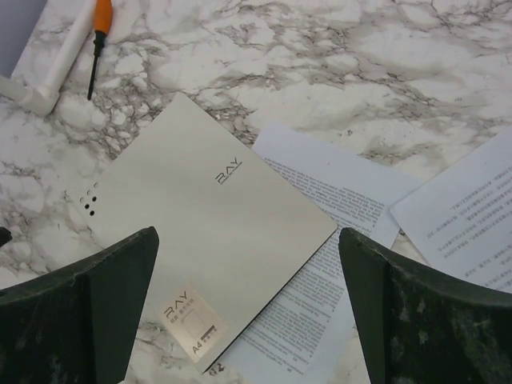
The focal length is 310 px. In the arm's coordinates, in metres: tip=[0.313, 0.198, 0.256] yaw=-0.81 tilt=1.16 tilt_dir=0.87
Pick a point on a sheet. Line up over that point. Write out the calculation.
Sheet: at (302, 330)
Where the gripper would land: (309, 264)
Offset right in the image ~ -0.012 m
Offset up in the image ~ -0.073 m
Image right, in the arm's axes = (cos(yaw), sin(yaw)) = (cos(-0.81), sin(-0.81)) = (0.689, -0.724)
Image up, in the arm's axes = (-sin(yaw), cos(yaw)) = (0.724, 0.689)
Move = offset right * image right + offset up * image up = -0.012 * (0.689, -0.724) + (-0.073) * (0.724, 0.689) = (-0.061, -0.042) m
New position = tip + move = (0.313, 0.198) + (-0.061, -0.042) = (0.252, 0.156) m
Distance to move = sqrt((-0.061)**2 + (-0.042)**2) = 0.074 m
Lined up before the move (within 0.02 m)? 0.074 >= 0.02, so no
